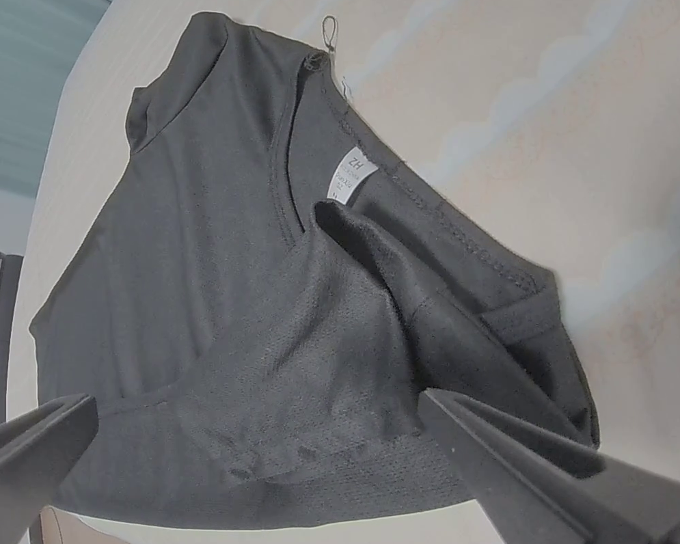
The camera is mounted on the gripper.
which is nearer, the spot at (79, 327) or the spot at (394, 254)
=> The spot at (394, 254)
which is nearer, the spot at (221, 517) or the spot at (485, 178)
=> The spot at (485, 178)
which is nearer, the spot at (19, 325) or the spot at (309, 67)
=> The spot at (309, 67)
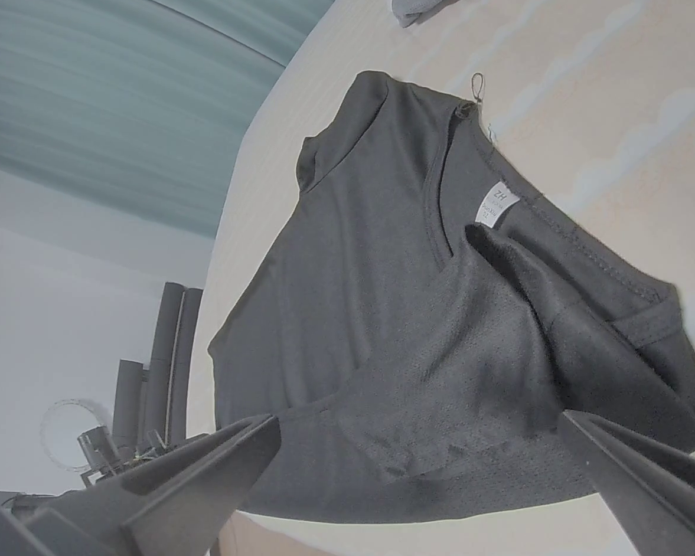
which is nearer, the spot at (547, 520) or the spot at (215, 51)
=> The spot at (547, 520)
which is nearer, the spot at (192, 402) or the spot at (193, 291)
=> The spot at (192, 402)
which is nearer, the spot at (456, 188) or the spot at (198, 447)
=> The spot at (198, 447)
